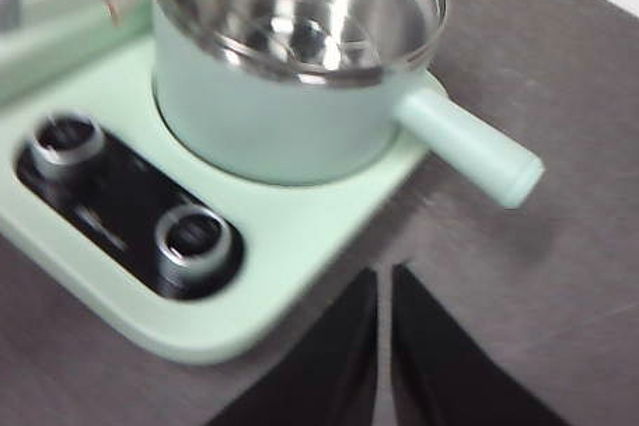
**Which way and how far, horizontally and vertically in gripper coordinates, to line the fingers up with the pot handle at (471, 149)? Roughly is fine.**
right 0.05 meters and down 0.05 meters

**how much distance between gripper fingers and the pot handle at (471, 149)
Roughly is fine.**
0.21 meters

